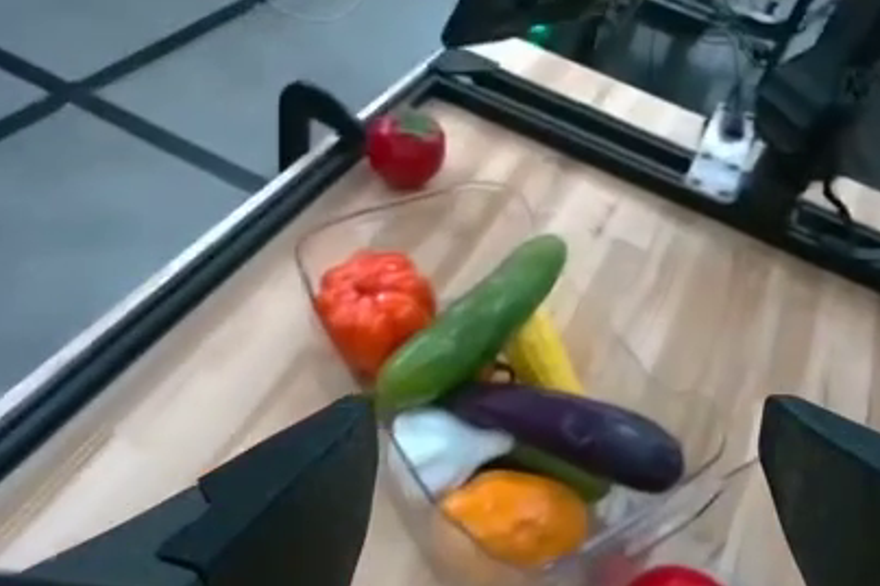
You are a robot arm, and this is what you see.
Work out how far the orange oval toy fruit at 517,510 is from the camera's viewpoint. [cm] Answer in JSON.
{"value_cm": 39.2}
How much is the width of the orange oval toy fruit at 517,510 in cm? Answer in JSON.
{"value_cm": 6.4}
